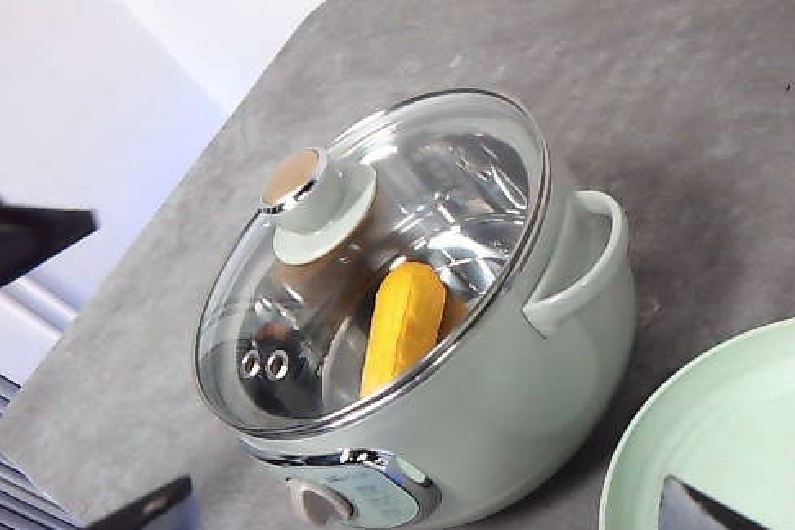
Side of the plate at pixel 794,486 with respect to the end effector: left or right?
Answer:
right
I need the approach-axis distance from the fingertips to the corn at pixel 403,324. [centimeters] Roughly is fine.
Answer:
30
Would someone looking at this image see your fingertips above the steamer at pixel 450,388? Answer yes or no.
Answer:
no
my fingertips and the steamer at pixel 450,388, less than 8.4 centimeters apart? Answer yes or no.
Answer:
no
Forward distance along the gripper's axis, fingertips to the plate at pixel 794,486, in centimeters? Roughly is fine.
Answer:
18
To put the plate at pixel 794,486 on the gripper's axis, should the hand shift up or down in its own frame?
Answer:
down
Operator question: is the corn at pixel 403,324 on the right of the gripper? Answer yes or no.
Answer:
no
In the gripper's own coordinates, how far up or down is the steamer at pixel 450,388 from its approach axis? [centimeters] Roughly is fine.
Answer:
down 7
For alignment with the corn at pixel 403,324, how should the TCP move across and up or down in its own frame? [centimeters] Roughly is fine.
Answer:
left 2, down 7
